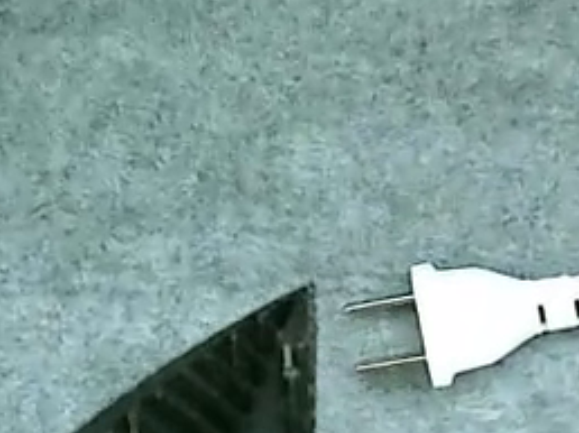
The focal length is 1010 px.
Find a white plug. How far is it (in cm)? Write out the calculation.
Position in the image: (479, 312)
Edge pixels: (463, 268), (499, 360)
Size in pixels = sqrt((499 - 463)**2 + (360 - 268)**2) = 99 px
Real size ~ 1.9 cm
Distance = focal length * real size / size in pixels = 1010 * 1.9 / 99 = 19.4 cm
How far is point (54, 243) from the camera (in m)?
0.221
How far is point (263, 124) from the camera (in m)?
0.208
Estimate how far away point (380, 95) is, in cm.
20.3
